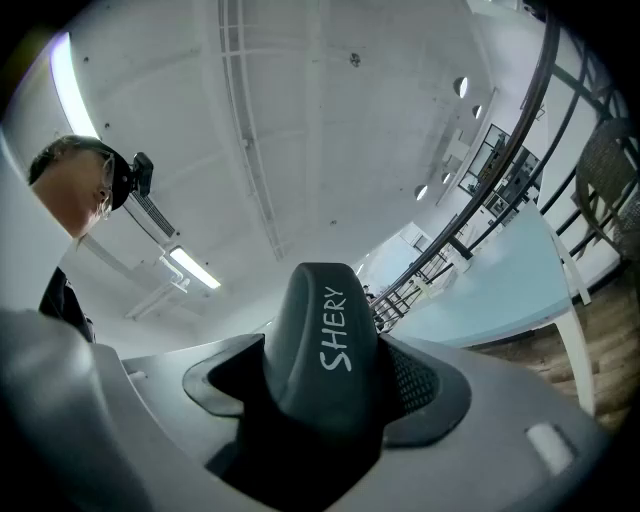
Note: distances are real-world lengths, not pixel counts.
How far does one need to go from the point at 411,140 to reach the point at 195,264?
252.55 inches

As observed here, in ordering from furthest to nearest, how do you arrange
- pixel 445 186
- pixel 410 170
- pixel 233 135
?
pixel 445 186 → pixel 410 170 → pixel 233 135

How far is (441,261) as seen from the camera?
4788 millimetres

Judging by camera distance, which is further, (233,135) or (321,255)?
(321,255)

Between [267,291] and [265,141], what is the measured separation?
3299mm

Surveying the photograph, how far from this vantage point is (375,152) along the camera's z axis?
11.191 feet

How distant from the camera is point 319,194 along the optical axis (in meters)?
3.474

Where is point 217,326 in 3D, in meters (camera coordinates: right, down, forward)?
(-2.619, 1.710, 3.265)

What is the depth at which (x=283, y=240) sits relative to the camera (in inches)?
148.23

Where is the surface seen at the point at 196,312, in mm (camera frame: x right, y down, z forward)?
(-3088, 1322, 3065)

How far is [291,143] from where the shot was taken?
224.3cm

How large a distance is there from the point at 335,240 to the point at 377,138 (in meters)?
3.008

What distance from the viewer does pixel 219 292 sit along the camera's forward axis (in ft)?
11.125

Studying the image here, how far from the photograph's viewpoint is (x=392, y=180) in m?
4.602

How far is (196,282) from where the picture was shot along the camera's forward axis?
2.116m

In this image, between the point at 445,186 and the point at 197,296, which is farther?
the point at 445,186

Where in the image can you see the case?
(327,340)

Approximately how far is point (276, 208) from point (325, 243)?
5.927 feet
